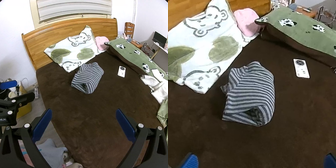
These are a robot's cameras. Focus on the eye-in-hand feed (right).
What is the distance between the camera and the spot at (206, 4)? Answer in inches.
34.4 inches

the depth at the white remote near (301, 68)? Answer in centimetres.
88.5 centimetres

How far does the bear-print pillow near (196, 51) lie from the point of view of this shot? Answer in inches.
31.7 inches

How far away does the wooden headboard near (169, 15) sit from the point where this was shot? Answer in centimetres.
69.3 centimetres

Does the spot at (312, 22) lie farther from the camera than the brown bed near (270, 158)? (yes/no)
yes

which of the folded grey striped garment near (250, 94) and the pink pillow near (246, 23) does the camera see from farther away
the pink pillow

